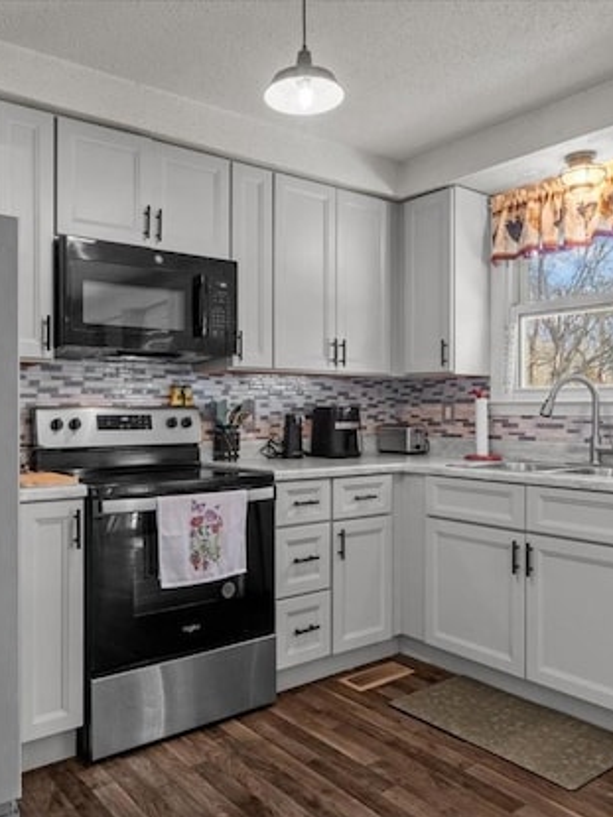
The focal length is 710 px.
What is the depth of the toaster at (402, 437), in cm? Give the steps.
Opposite edges: (375, 438), (428, 438)
Real size ≈ 28.3 cm
Size in pixels = 428 - 375 = 53 px
Distance from the camera = focal length × real size / size in pixels = 710 × 28.3 / 53 = 379.1 cm
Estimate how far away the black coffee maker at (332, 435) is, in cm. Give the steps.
Opposite edges: (335, 405), (335, 458)
Real size ≈ 26.6 cm
Size in pixels = 458 - 405 = 53 px
Distance from the camera = focal length × real size / size in pixels = 710 × 26.6 / 53 = 356.3 cm
